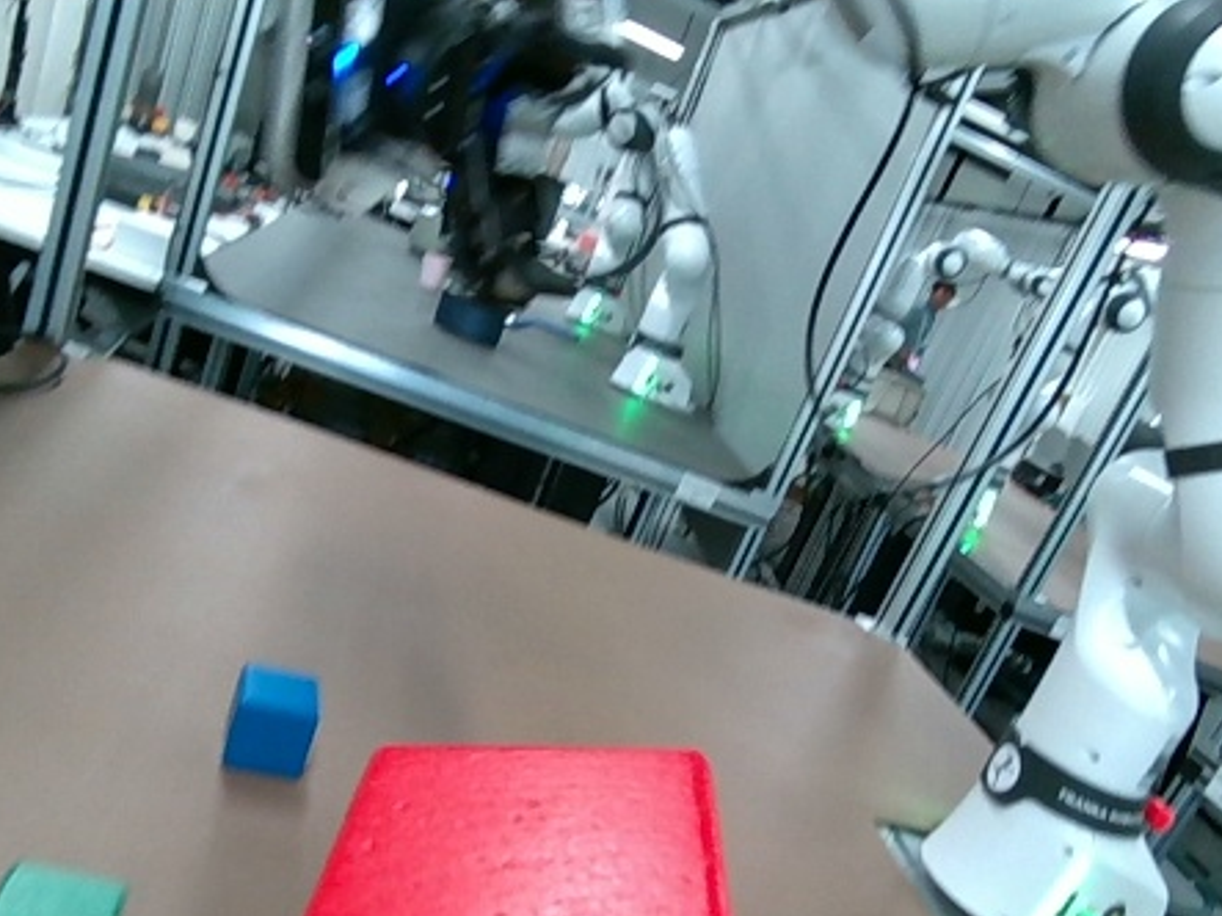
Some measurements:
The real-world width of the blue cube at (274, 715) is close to 2.0 in.
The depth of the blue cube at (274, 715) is 26.2 in.
